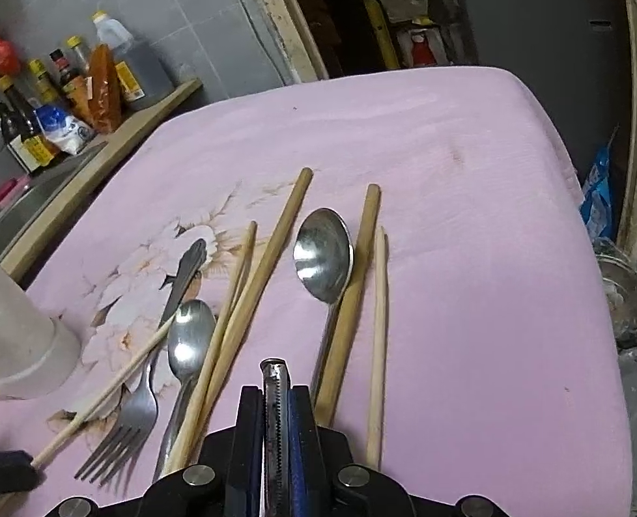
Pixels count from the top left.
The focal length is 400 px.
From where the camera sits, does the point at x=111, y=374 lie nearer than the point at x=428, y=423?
No

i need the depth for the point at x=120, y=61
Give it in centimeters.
Approximately 68.2 cm

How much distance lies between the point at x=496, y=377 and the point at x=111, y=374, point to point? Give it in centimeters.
Approximately 20.4 cm

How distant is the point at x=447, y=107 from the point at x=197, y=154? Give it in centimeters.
Approximately 25.0 cm

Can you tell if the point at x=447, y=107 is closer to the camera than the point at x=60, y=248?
Yes

